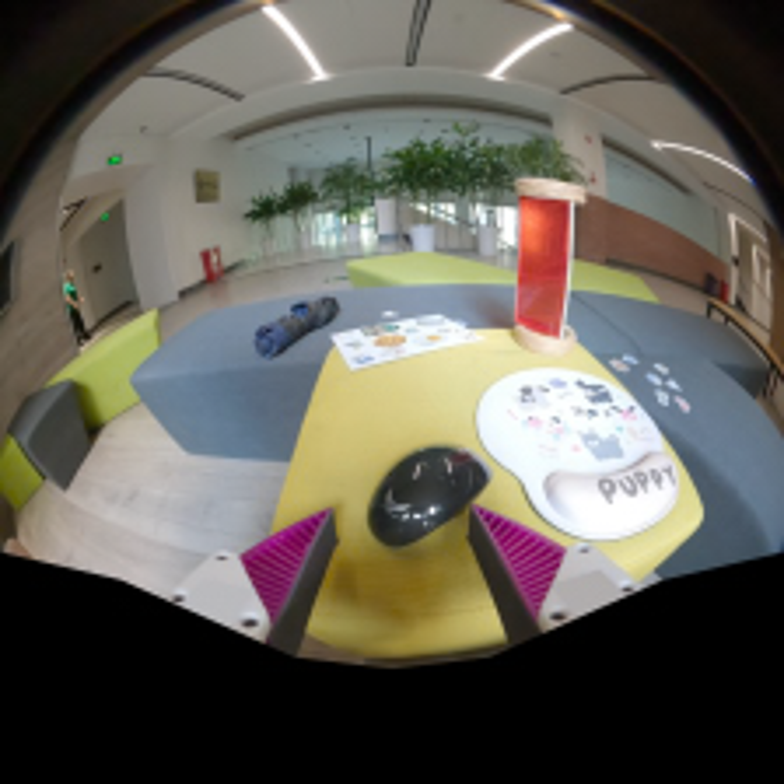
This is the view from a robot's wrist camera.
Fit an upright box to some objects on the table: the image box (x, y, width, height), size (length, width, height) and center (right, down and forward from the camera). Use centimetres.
- black computer mouse: [368, 444, 122, 102]; [9.4, 5.3, 3.0]; [2.4, 7.7, 21.5] cm

